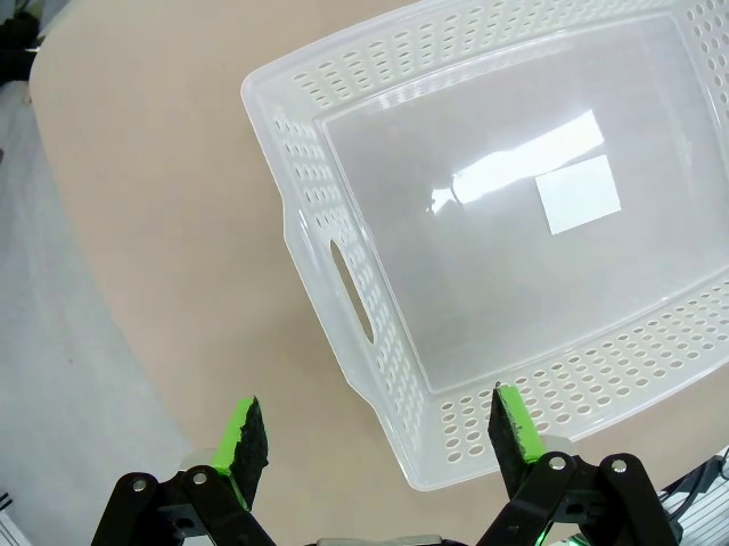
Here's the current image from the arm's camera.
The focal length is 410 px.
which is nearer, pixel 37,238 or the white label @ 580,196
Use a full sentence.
The nearer to the camera, of pixel 37,238 and the white label @ 580,196, is the white label @ 580,196.
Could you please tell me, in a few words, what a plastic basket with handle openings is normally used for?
Storing and carrying items
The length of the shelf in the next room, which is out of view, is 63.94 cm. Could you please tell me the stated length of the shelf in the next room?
The shelf in the next room is stated to be 63.94 cm long.
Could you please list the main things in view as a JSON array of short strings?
["white plastic basket", "white square", "black and green gripper fingers", "tan table"]
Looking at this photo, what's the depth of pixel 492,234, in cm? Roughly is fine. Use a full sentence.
Looking through the camera, pixel 492,234 is about 23 cm away.
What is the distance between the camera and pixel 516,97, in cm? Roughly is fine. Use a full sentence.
From where the picture was taken, pixel 516,97 is about 21 cm away.
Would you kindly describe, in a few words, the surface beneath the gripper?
A smooth tan tabletop
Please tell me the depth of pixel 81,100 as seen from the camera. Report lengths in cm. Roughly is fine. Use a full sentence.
As far as I can tell, pixel 81,100 is 24 cm from the camera.
